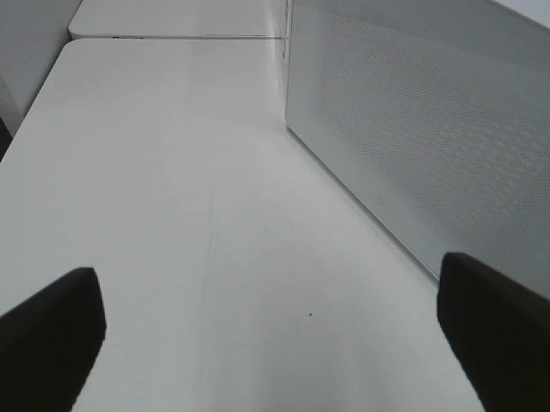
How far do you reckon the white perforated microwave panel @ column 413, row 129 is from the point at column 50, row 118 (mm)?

462 mm or so.

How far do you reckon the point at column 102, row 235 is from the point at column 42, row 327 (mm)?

372 mm or so.

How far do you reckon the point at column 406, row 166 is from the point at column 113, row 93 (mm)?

425 mm or so.

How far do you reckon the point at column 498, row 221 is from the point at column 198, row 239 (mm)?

275 mm or so.

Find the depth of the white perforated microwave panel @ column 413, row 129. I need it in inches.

The camera is 14.0 in from the white perforated microwave panel @ column 413, row 129.

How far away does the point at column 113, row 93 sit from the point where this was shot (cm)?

About 60.2 cm from the camera.

